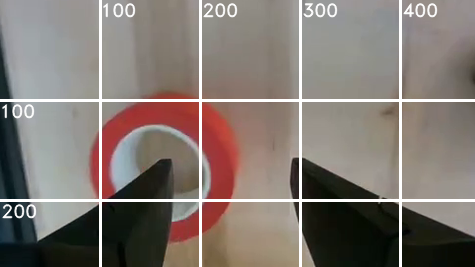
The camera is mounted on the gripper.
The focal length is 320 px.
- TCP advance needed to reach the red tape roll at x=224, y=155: 0.7 in.
